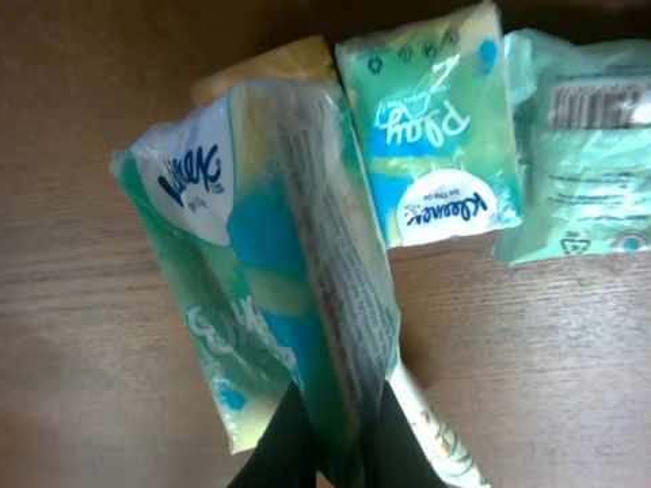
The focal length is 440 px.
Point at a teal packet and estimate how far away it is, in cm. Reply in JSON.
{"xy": [644, 113], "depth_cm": 14.1}
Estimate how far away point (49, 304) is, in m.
0.23
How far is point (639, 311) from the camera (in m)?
0.20
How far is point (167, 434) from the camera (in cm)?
27.2
